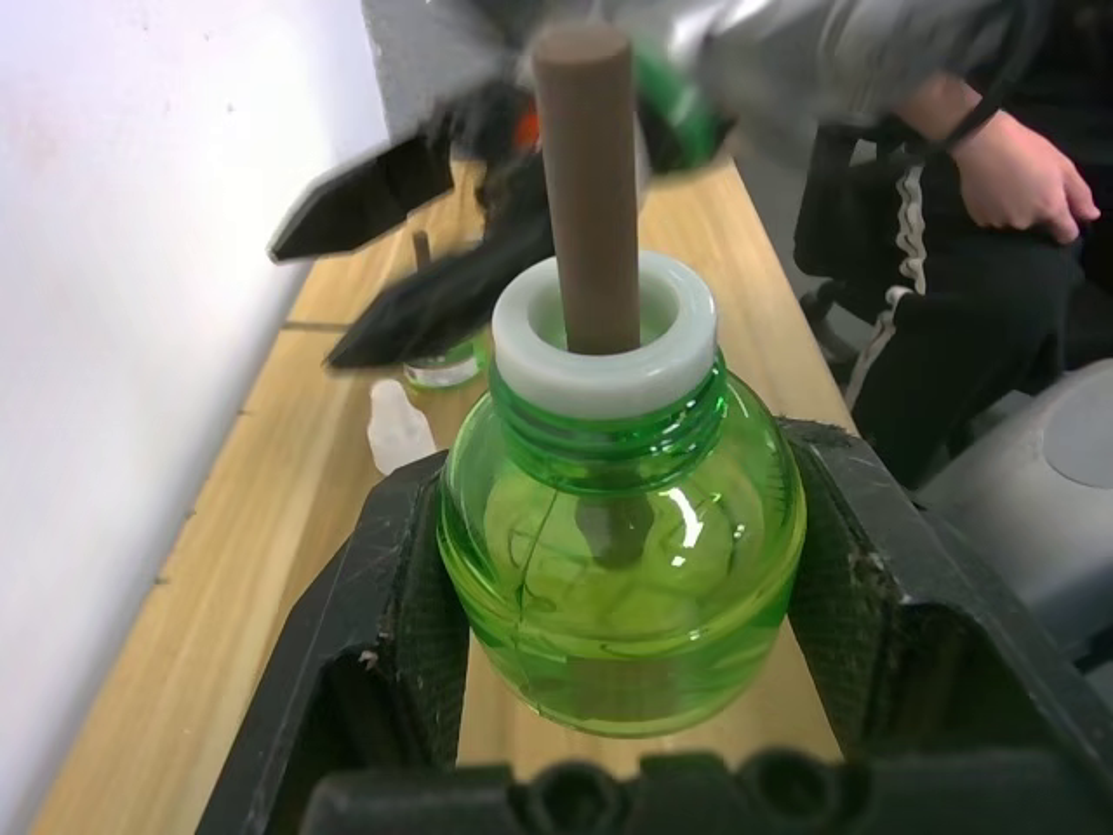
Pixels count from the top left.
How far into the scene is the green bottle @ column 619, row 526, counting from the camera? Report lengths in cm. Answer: approximately 7.1 centimeters
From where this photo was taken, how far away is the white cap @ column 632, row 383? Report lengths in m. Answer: approximately 0.063 meters
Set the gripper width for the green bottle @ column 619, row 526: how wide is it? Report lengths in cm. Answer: approximately 4.1 centimeters
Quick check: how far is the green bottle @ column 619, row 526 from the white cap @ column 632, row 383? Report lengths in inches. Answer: approximately 0.6 inches
